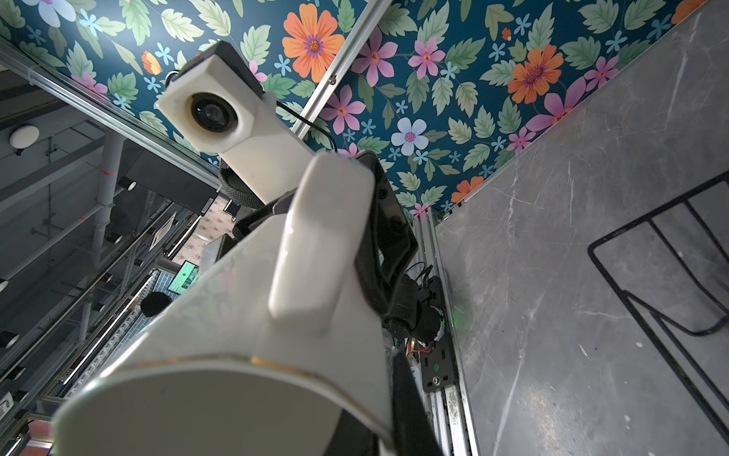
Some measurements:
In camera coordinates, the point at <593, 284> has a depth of 332 mm.
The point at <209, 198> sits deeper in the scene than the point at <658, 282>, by 495 mm.
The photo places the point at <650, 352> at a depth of 264 mm.
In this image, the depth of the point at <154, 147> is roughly 605 mm.
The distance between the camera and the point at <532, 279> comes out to 398 mm.
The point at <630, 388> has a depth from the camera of 264 mm.
